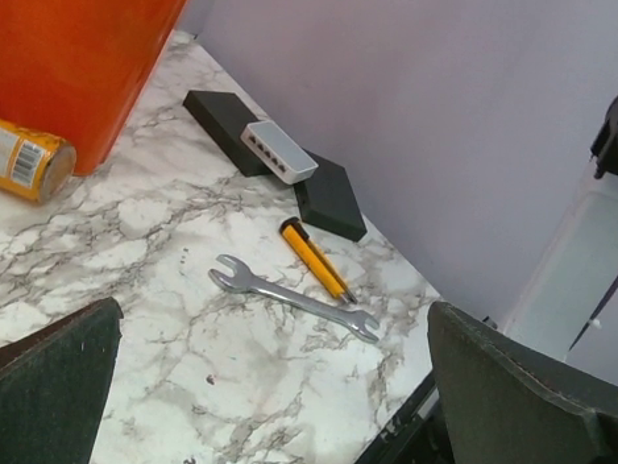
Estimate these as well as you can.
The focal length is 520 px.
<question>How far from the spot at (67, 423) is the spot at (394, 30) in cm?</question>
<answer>About 79.2 cm</answer>
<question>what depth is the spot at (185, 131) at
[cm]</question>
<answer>About 71.8 cm</answer>
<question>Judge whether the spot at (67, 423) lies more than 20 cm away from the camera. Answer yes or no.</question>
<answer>No</answer>
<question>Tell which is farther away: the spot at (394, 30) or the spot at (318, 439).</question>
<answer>The spot at (394, 30)</answer>
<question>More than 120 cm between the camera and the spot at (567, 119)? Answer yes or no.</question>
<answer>No</answer>
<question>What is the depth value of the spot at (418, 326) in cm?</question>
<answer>About 70.4 cm</answer>
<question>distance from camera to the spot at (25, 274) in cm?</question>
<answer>About 42.0 cm</answer>
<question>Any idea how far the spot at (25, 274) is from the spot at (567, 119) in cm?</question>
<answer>About 67.0 cm</answer>
